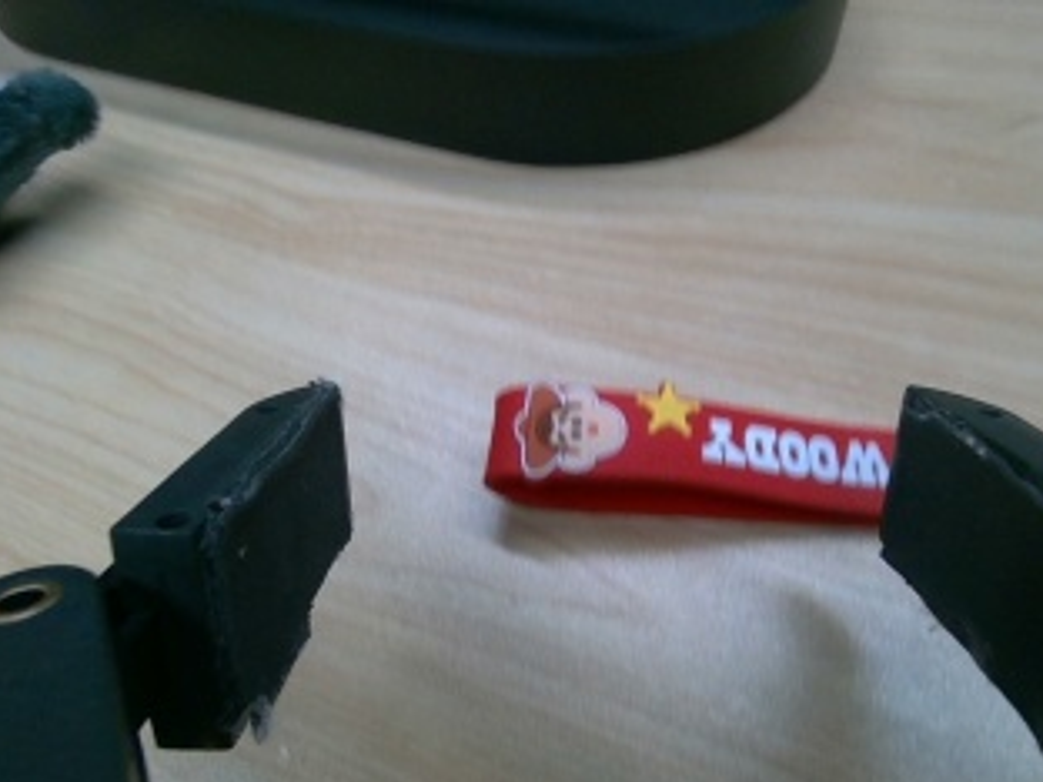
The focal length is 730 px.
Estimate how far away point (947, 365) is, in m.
0.139
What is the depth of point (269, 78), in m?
0.191
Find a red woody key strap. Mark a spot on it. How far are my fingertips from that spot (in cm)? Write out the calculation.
Where the fingertips would meet: pixel (614, 443), depth ≈ 11.2 cm
Red woody key strap: pixel (663, 452), depth ≈ 11.4 cm
Forward = object depth - fingertip depth = 11.4 - 11.2 = 0.2 cm
Right of the fingertips ≈ 0.8 cm
Down from the fingertips ≈ 0.2 cm
Distance = sqrt(forward^2 + right^2 + down^2) = sqrt(0.2^2 + 0.8^2 + 0.2^2) = 0.8 cm
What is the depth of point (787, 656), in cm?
10.8
